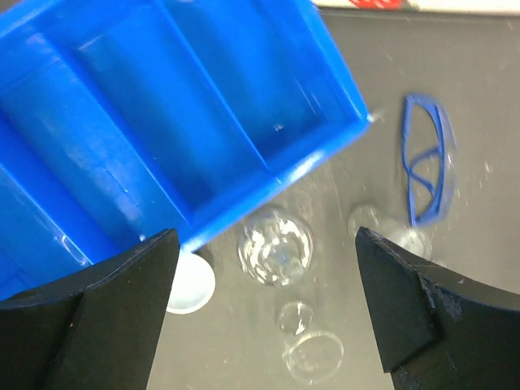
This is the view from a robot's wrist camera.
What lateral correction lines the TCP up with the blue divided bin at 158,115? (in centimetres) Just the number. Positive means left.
10.4
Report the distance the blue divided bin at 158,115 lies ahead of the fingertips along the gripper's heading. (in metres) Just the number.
0.170
